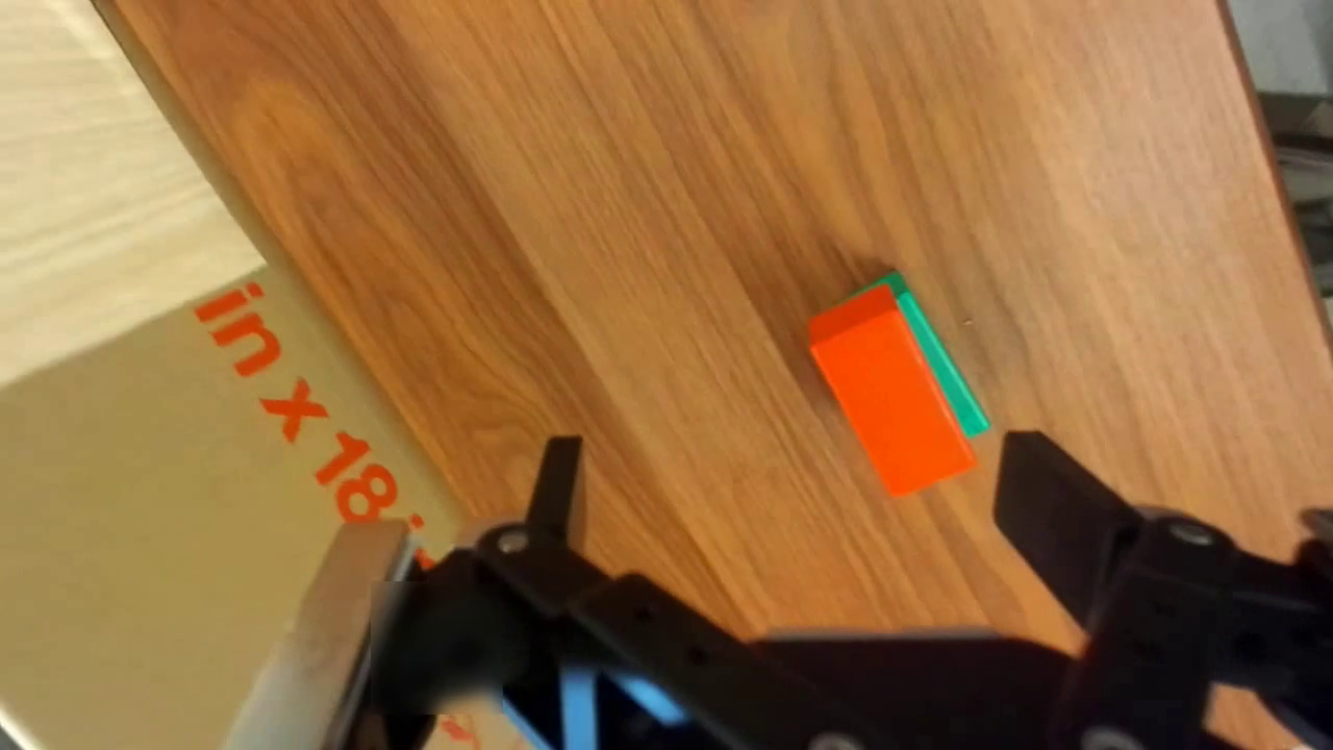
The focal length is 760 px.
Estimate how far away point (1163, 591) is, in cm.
9.5
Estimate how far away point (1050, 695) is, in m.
0.085
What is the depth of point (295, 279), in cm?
35.6
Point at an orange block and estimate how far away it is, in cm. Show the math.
Position in the image: (895, 400)
Edge pixels: (842, 303), (933, 482)
Size in the image = √((933 − 842)² + (482 − 303)²) = 201 px
True size ≈ 7.2 cm
Depth = focal length × true size ÷ size in the image = 760 × 7.2 ÷ 201 = 27.2 cm
